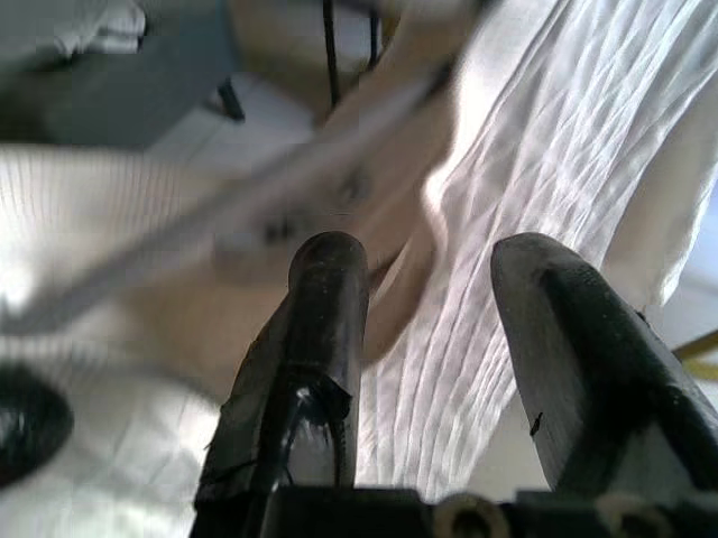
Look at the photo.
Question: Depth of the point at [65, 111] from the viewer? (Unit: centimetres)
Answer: Around 81.3cm.

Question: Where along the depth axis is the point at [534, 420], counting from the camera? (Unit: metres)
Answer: Around 0.077m.

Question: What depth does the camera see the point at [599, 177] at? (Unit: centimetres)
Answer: Around 17.9cm.

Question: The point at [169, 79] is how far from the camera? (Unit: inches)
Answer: Around 35.4in.

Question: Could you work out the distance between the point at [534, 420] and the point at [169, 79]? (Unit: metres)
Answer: Around 0.999m.

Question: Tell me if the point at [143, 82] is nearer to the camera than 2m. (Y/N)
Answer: Y.

